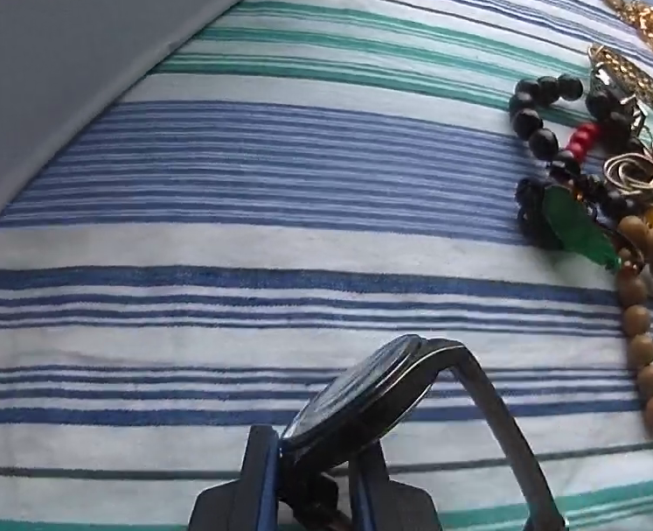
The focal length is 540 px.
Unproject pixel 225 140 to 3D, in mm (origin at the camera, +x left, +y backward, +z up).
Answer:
(35, -181, 43)

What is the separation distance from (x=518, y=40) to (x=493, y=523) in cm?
22.4

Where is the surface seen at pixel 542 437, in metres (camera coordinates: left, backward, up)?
(-0.069, -0.155, -0.053)

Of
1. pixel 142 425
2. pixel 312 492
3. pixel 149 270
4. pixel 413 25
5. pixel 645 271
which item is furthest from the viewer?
pixel 413 25

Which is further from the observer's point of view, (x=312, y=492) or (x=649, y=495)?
(x=649, y=495)

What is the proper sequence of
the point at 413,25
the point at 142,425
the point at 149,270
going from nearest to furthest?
the point at 142,425
the point at 149,270
the point at 413,25

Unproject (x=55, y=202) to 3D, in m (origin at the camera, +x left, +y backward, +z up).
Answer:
(0.086, -0.157, 0.021)

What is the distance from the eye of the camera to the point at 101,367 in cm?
13.8

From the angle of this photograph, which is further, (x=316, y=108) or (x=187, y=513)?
(x=316, y=108)

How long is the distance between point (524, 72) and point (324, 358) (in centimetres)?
17.4

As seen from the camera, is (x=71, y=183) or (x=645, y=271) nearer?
(x=71, y=183)

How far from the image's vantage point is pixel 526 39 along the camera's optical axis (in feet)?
0.821

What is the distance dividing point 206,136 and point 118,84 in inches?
1.52

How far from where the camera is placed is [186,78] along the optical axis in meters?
0.191

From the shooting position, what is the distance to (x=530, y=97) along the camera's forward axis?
209 millimetres

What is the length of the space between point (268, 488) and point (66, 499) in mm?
66

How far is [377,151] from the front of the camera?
0.192 meters

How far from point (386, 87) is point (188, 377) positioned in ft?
0.451

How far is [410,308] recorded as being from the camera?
16.6 centimetres

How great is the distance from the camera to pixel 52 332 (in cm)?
13.9

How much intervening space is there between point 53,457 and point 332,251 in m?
0.103

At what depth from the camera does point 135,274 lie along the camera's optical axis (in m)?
0.153

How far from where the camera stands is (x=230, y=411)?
0.141 metres
